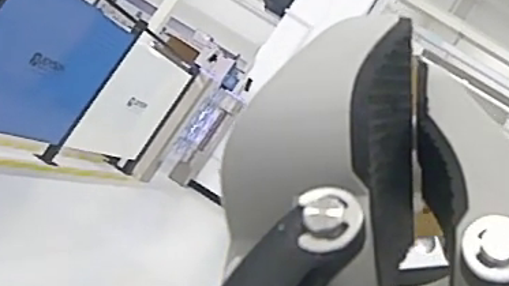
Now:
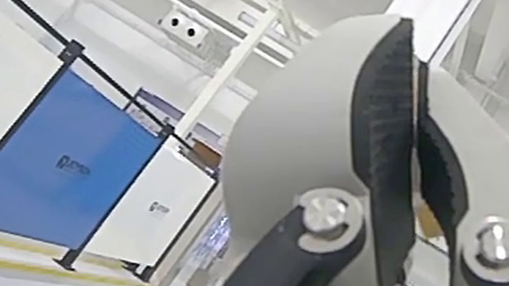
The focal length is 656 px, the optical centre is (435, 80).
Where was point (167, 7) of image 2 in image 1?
out of view
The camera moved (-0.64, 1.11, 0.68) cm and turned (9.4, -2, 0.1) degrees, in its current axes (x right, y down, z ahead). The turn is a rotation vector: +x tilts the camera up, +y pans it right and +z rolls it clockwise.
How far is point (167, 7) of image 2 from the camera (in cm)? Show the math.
Same point in image 1: out of view, so can't triangulate
Estimated depth ≈ 691.2 cm
